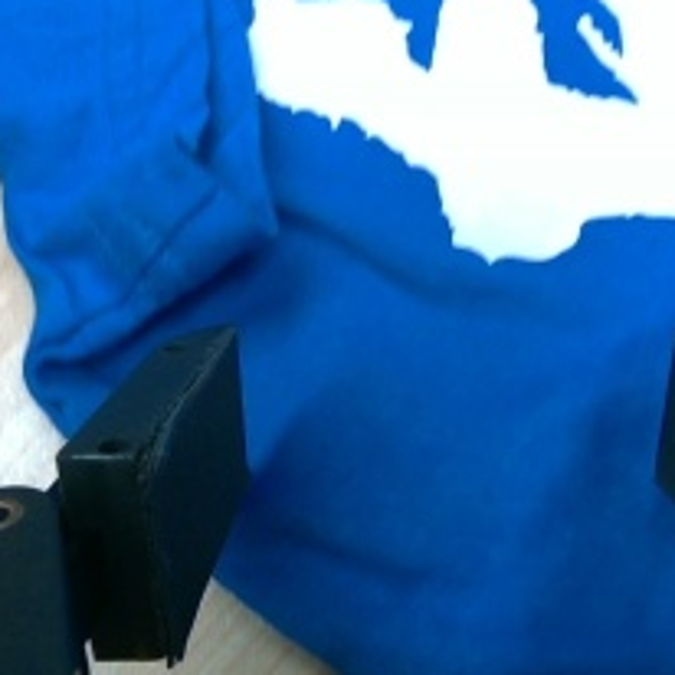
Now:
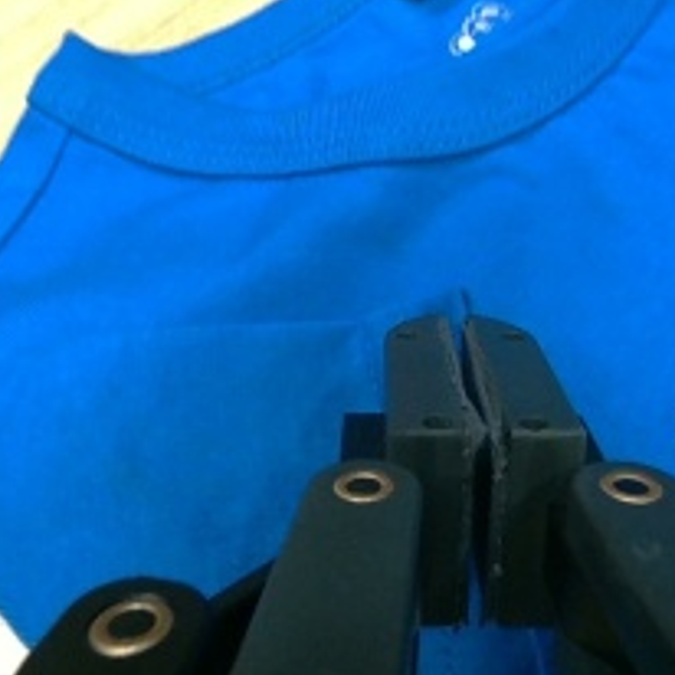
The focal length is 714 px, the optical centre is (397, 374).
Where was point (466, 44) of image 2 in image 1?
out of view
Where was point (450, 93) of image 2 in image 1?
out of view
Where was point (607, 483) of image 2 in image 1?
on the gripper
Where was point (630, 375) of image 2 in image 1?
out of view
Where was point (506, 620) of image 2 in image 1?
on the gripper
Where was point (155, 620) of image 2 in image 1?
on the gripper
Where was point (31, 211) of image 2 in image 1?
out of view
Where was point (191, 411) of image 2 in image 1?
out of view
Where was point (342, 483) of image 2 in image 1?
on the gripper
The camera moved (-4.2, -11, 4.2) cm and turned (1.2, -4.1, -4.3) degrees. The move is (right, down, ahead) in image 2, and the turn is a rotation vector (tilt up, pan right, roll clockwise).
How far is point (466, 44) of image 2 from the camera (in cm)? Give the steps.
In image 1: out of view, so can't triangulate
Estimated depth ≈ 14.6 cm
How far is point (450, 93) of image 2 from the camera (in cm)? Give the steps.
In image 1: out of view, so can't triangulate
Estimated depth ≈ 13.8 cm
